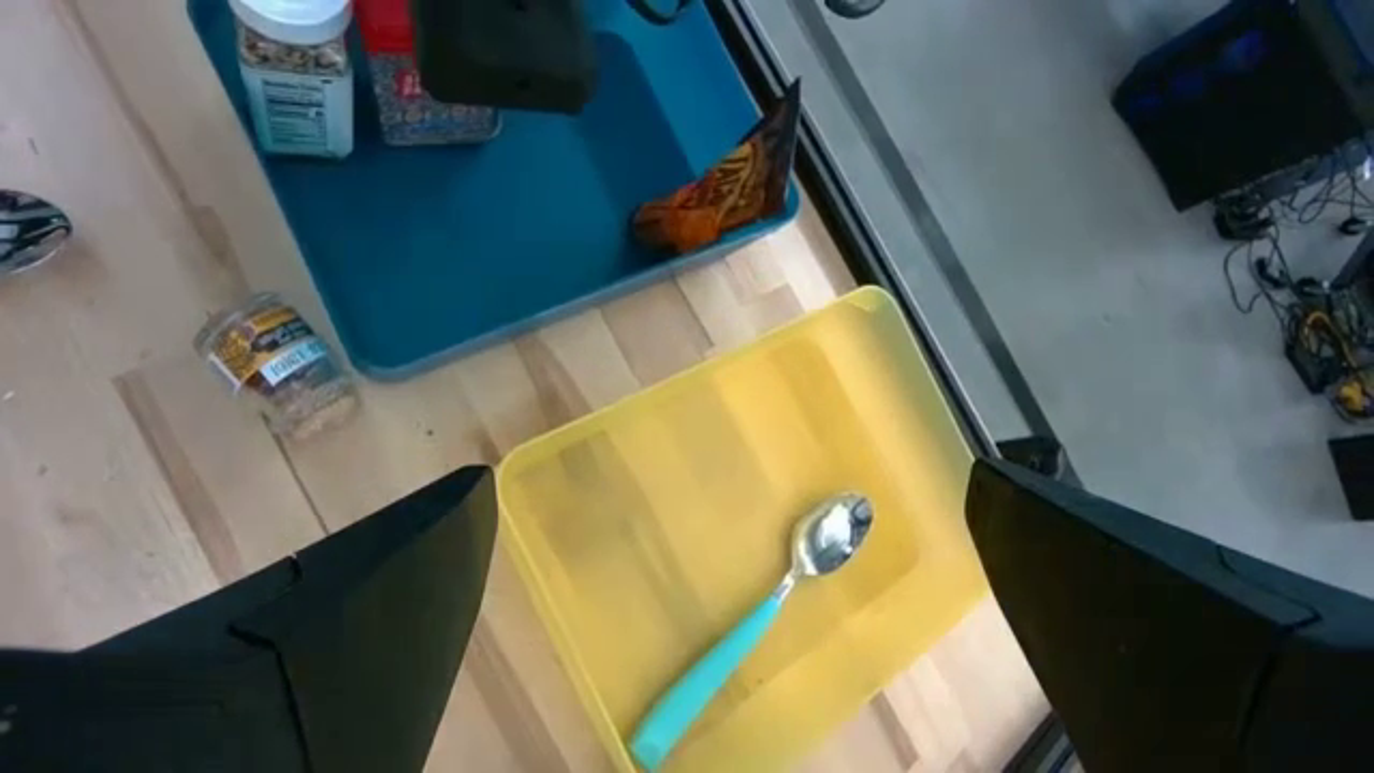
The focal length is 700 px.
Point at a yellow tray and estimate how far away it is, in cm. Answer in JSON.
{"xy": [655, 494], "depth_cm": 39.0}
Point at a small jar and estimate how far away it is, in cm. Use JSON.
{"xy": [260, 344], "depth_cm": 28.9}
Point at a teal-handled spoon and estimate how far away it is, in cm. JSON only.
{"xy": [831, 527], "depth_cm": 41.3}
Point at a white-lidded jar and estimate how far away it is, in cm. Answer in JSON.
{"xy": [293, 46], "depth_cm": 27.7}
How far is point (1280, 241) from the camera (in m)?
2.388
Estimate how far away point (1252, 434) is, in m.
2.156
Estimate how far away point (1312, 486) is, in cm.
221.7
